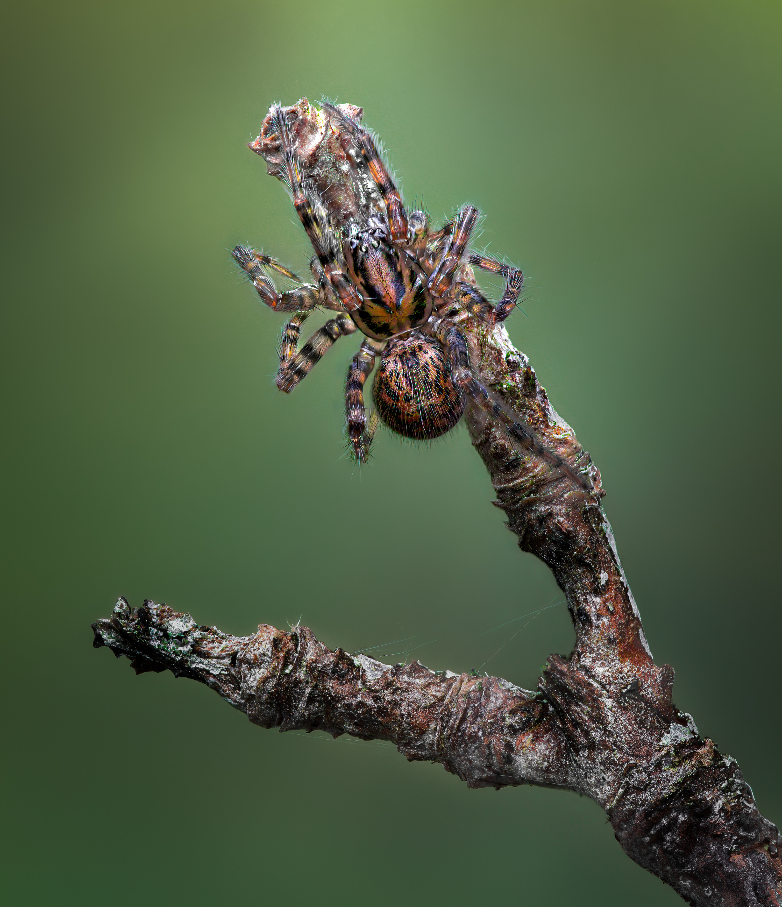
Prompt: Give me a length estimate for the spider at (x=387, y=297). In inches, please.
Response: In the real world, the longest dimension of the spider at (x=387, y=297) is about 0.9 in.

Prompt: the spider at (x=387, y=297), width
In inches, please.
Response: The estimated width of the spider at (x=387, y=297) is 0.5 in.

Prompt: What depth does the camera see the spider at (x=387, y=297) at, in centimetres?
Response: In camera coordinates, the spider at (x=387, y=297) has a depth of 4.4 cm.

